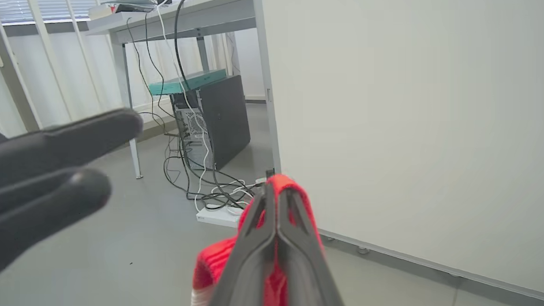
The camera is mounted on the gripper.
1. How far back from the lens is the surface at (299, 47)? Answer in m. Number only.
0.696
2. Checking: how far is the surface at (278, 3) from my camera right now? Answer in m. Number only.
0.686
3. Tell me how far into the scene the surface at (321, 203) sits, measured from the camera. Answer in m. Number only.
0.833
